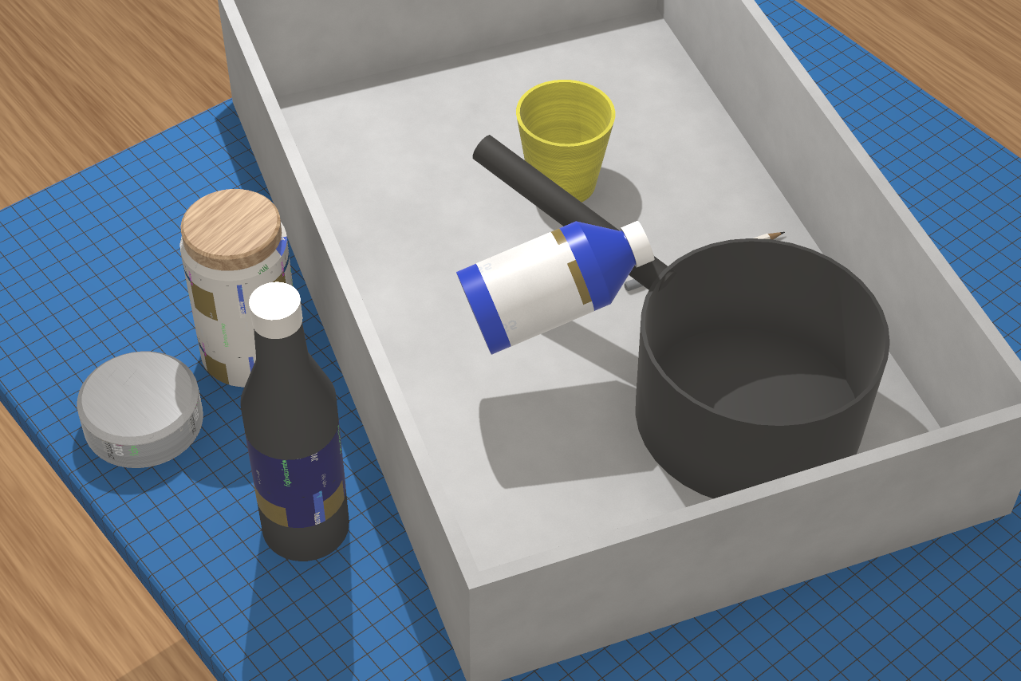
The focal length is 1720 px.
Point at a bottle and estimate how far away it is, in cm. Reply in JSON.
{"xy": [293, 433], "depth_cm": 105.8}
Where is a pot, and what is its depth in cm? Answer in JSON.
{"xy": [739, 350], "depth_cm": 128.2}
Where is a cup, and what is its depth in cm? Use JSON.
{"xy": [566, 123], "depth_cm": 139.2}
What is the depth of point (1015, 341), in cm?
130.0
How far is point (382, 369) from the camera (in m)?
1.12
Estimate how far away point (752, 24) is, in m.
1.36
